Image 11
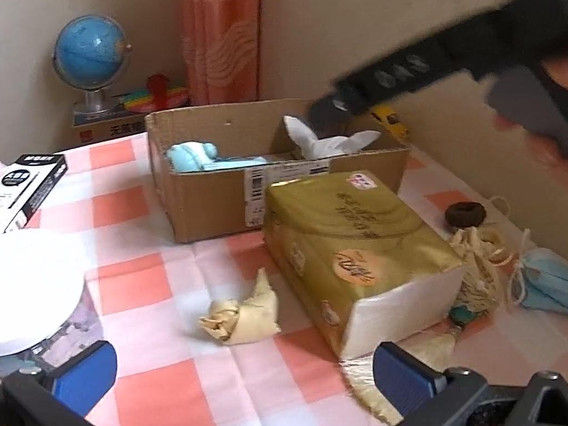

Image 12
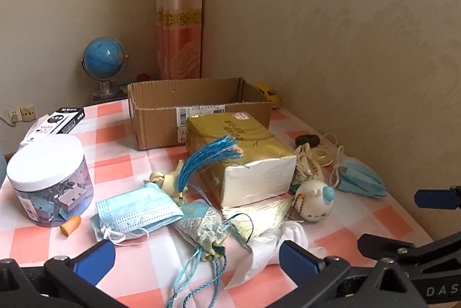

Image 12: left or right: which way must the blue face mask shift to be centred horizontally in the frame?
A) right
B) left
A

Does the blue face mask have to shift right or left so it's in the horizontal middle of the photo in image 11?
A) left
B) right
A

